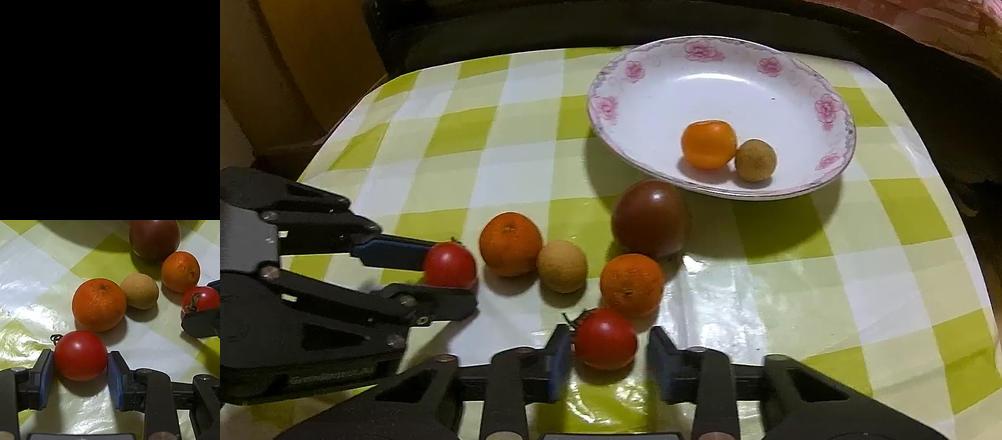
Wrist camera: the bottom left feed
which farther the smaller orange mandarin at (181, 272) vs the small round red tomato at (80, 356) = the smaller orange mandarin
camera-to-large orange mandarin at (99, 305) distance = 16 centimetres
the small round red tomato at (80, 356) real width = 3 centimetres
